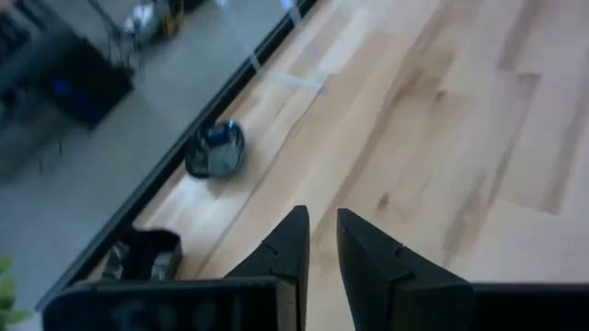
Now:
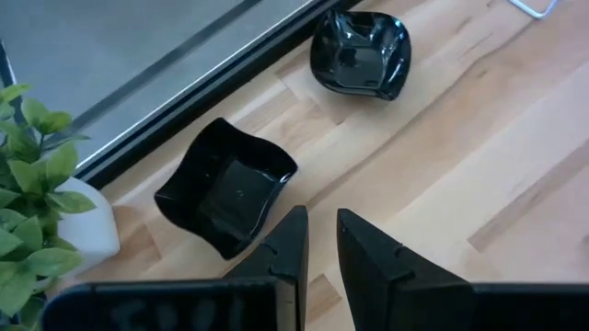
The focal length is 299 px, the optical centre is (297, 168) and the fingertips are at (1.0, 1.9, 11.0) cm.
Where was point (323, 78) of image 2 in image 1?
[201, 174]
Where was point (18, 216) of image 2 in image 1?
out of view
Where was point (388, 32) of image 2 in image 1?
[231, 131]
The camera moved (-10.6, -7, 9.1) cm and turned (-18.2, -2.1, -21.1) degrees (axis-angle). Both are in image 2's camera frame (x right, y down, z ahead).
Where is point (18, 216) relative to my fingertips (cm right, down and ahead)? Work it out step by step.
In image 1: out of view, so can't triangulate
Depth by eye: about 15.4 cm
Right of the camera = (x - centre x) * depth / focal length = (18 - 297) * 15.4 / 299 = -14.4 cm
Down from the camera = (y - centre y) * depth / focal length = (216 - 168) * 15.4 / 299 = 2.5 cm
From the fingertips = (right, down, depth) - fingertips = (-14.4, 2.5, 15.4) - (1.0, 1.9, 11.0) = (-15.4, 0.6, 4.4) cm
If I closed now, would that point be between the fingertips? no
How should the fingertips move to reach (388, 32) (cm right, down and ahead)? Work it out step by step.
In image 1: (231, 131)
Lens distortion: small
Without the rotation = (231, 131) rotated by (18.2, 2.1, 21.1) degrees = (274, 7)
Parallax in x = 274 - 388 = -114 px
Pixels from centre = 274 - 297 = -23 px
Depth = (focal length * move right - pixels from centre * move ahead) / parallax = (299 * (-10.6) - (-23) * 9.1) / (-114) = (-3169.4 - (-209.3)) / (-114) = -2960.1 / (-114) = 26.0 cm
Right of the camera = (x - centre x) * depth / focal length = (388 - 297) * 26.0 / 299 = 7.9 cm
Down from the camera = (y - centre y) * depth / focal length = (32 - 168) * 26.0 / 299 = -11.8 cm
From the fingertips = (right, down, depth) - fingertips = (7.9, -11.8, 26.0) - (1.0, 1.9, 11.0) = (6.9, -13.7, 15.0) cm
If I closed now, would that point be between the fingertips? no
